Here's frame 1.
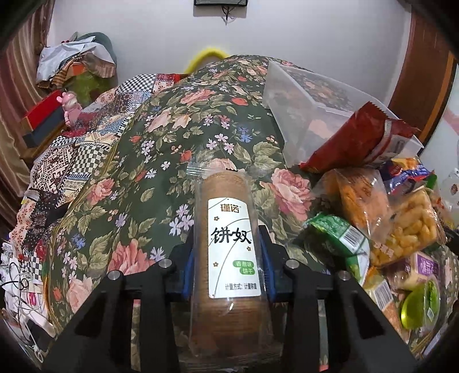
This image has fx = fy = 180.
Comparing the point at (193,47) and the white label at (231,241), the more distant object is the point at (193,47).
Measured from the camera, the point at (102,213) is 17.4 cm away.
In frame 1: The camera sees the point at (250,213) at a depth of 10.7 cm.
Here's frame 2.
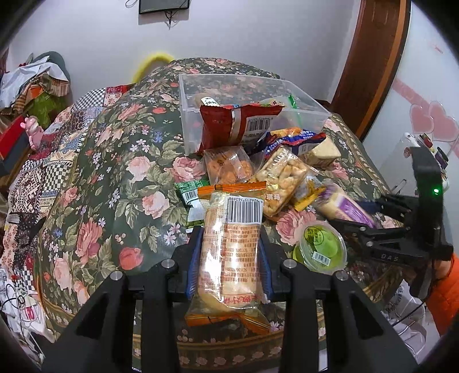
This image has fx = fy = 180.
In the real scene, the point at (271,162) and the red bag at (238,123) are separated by 5.5 cm, point to point.
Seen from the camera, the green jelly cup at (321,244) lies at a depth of 14.0 cm.
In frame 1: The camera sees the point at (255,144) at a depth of 20.1 cm.
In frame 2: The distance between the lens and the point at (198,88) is 30.6 cm.
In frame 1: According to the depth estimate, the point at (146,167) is 19.9 cm from the camera.
